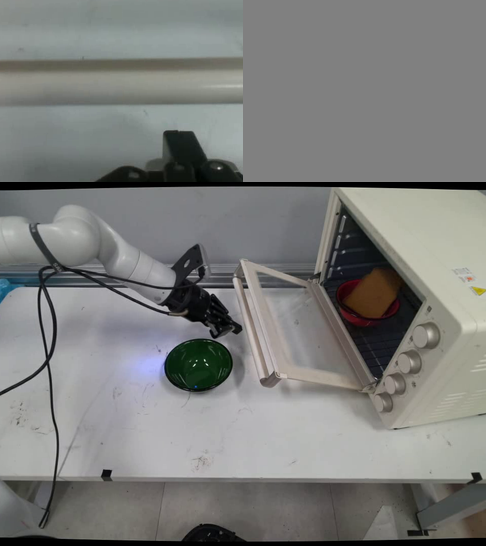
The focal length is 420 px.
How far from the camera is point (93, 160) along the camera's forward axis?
0.852 ft

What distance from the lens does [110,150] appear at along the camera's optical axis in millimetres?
262

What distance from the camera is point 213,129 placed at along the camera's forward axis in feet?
0.879

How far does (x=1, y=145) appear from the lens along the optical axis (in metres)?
0.262

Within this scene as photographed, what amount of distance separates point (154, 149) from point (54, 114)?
0.222 feet

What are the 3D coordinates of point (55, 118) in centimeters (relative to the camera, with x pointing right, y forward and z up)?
(-4.2, 26.8, -1.8)

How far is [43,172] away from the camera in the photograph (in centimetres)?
25.7

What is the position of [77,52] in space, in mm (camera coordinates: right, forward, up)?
(-30, 281, 26)

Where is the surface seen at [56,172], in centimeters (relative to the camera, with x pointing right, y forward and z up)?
(-4.0, 25.7, -5.0)

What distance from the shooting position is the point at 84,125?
0.267m

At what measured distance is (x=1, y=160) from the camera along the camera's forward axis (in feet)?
0.850

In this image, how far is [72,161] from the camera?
260mm

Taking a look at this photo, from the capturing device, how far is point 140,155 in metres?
0.261
